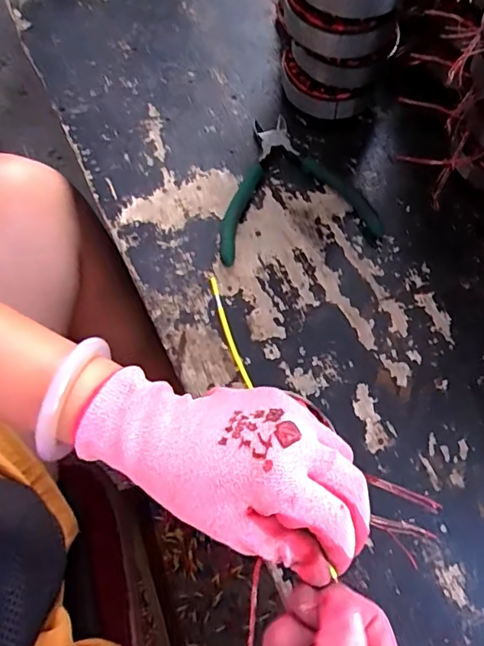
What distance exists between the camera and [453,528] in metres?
0.316

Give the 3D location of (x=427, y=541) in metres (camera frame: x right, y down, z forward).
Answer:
(0.118, 0.137, 0.315)

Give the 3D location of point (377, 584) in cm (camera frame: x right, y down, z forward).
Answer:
(8.4, 15.9, 31.1)

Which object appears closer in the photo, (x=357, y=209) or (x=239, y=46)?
(x=357, y=209)

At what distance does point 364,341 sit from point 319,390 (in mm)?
51

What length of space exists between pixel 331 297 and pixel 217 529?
18.9cm

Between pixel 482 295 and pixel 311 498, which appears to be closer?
pixel 311 498

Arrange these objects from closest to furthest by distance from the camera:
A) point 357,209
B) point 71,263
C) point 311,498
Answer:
point 311,498 < point 357,209 < point 71,263

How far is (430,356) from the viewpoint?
360mm

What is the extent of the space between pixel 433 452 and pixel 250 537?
0.474ft

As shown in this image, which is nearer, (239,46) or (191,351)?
(191,351)

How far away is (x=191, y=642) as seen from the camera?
2.696 ft

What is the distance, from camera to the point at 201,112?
461 mm

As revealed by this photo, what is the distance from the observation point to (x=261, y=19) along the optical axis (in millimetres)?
487

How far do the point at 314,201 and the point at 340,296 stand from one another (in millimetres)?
90

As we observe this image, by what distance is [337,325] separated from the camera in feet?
1.234

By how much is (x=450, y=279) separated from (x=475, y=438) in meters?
0.124

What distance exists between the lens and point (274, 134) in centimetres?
43.8

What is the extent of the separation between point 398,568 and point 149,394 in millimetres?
186

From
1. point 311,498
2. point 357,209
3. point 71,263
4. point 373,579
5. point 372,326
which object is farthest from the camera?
point 71,263

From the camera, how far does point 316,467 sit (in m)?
0.256

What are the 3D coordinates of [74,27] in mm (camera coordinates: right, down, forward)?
(-164, -297, 517)

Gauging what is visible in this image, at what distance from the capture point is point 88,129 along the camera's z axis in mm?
463
